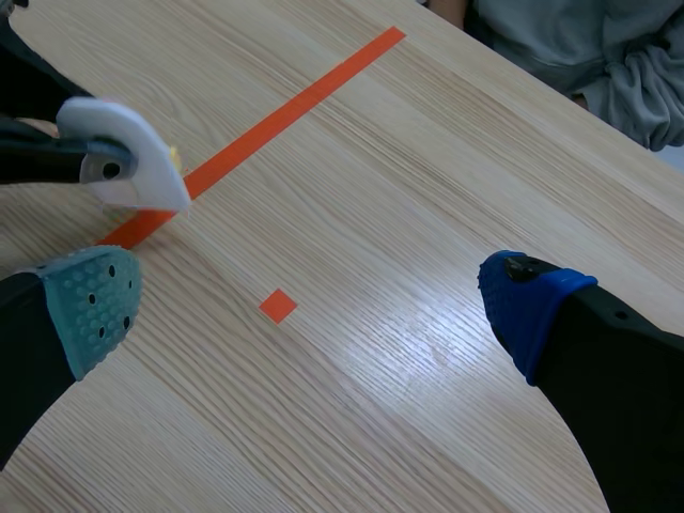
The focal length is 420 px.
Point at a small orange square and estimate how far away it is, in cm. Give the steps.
Position in the image: (279, 305)
Endpoints: (268, 316), (288, 296)
Span in pixels = sqrt((288 - 268)^2 + (316 - 296)^2) = 28 px
Real span ≈ 2.0 cm
Distance = focal length * real span / span in pixels = 420 * 2.0 / 28 = 30.0 cm
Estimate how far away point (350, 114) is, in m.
0.405
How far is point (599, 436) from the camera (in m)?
0.077
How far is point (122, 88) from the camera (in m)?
0.369
